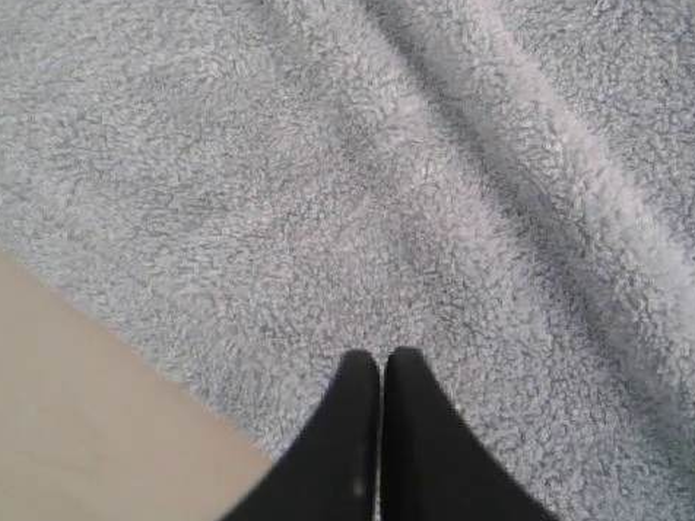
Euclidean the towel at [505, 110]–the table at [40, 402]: 17.7 cm
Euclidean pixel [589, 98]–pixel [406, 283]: 7.9 cm
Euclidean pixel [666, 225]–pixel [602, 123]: 3.5 cm
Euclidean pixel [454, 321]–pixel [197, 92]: 11.3 cm
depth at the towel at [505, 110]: 21.6 cm
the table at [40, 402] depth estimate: 24.7 cm
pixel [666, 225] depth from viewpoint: 20.4 cm
